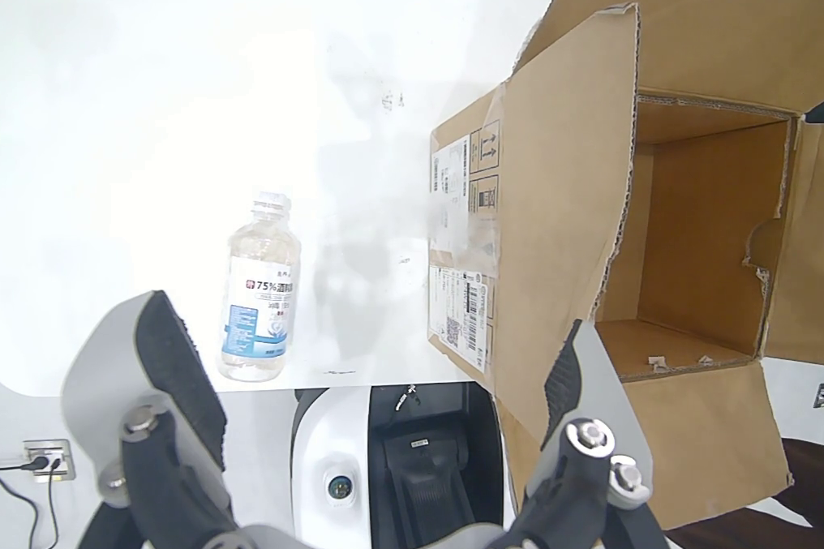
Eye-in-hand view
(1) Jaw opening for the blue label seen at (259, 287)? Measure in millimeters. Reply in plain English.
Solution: Approximately 58 millimetres.
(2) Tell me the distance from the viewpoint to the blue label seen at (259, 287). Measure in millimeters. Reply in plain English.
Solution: The camera is 352 millimetres from the blue label seen at (259, 287).
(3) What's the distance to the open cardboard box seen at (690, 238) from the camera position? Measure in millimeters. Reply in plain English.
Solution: Approximately 431 millimetres.
